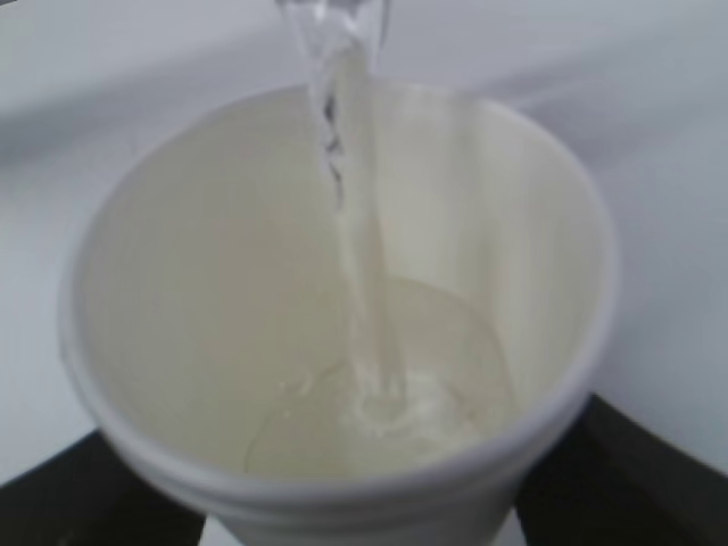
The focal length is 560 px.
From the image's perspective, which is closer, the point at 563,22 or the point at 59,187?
the point at 59,187

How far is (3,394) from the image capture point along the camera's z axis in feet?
0.783

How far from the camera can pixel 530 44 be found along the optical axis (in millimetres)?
366

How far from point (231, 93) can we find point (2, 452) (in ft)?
0.824

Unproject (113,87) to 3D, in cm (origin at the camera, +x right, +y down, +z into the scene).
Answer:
(-18.5, -12.1, 41.1)

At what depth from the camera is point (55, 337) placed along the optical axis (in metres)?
0.256

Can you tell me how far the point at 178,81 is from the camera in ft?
1.325

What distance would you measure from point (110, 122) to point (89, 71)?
0.088 metres

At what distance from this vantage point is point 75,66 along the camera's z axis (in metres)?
0.445

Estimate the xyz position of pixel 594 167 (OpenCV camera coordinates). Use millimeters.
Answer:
(113, -42, 279)

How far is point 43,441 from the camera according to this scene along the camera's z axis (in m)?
0.220

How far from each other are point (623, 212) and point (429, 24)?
21.9 centimetres

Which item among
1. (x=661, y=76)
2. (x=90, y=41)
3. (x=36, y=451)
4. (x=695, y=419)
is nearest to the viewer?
(x=695, y=419)

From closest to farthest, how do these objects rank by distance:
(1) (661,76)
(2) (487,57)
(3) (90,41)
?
(1) (661,76) → (2) (487,57) → (3) (90,41)

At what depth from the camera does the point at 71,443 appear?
21.8 cm

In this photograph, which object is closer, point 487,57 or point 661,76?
point 661,76

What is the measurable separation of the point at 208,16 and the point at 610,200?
0.367 m

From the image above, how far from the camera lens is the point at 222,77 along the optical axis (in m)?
0.397

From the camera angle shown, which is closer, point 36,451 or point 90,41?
point 36,451

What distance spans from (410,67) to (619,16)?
0.142m

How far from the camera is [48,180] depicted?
1.124 feet

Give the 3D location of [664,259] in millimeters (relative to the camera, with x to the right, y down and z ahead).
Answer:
(125, 3, 236)

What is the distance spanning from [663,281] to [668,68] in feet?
0.530
